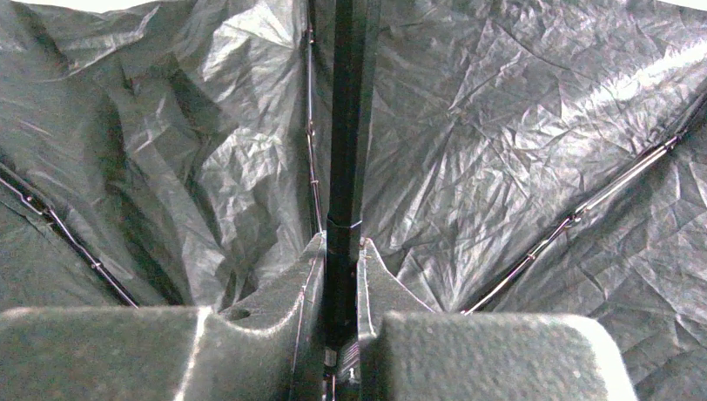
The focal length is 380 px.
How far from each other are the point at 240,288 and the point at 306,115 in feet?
0.607

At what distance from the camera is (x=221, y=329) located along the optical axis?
4.1 cm

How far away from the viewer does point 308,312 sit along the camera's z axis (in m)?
0.089

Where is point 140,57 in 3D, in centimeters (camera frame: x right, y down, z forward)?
(-22.8, -15.4, 40.5)

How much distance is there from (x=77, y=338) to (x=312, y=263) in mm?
82

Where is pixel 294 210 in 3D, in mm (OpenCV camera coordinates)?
(-53, 9, 341)

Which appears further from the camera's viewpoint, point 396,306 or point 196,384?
point 396,306

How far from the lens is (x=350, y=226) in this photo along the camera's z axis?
0.108m

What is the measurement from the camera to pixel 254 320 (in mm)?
71

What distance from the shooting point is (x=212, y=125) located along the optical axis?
371 mm

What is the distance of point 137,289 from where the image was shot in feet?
0.968

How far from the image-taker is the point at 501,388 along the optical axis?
0.030 metres

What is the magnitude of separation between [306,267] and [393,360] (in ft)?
0.263

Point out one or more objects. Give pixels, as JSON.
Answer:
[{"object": "shaft", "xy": [347, 123]}]

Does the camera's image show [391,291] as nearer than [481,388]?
No

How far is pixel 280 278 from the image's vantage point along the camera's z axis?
102mm

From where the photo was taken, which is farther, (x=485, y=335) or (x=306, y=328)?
(x=306, y=328)
